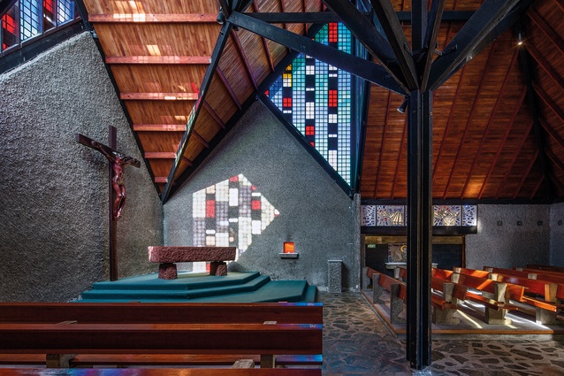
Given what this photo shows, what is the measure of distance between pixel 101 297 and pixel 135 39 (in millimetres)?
5025

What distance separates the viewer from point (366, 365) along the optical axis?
4211 millimetres

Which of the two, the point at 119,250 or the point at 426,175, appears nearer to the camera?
the point at 426,175

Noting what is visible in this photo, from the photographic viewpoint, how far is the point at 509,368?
417 centimetres

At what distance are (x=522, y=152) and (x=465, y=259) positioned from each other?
135 inches

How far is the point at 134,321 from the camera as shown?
2.97 m

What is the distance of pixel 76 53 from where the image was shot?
6348 millimetres

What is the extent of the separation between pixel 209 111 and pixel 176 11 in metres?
2.47

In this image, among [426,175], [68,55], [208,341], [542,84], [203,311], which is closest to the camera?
[208,341]

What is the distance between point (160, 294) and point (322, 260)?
476cm

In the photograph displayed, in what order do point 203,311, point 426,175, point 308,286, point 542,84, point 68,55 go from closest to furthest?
point 203,311
point 426,175
point 68,55
point 542,84
point 308,286

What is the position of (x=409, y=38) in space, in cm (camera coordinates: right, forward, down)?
(267, 719, -312)

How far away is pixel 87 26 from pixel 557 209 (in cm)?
1269

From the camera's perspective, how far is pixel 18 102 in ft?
16.6

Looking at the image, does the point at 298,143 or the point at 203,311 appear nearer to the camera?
the point at 203,311

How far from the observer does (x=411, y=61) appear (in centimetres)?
368

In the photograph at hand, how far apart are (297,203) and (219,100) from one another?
3.54 meters

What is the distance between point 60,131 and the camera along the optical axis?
19.5 feet

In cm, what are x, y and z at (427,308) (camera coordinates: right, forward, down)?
(159, 377, 132)

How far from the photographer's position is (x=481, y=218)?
10258 millimetres

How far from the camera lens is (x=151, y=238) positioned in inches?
362

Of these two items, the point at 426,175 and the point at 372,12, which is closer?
the point at 426,175

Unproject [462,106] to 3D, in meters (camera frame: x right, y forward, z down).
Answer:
(4.24, 8.07, -1.91)
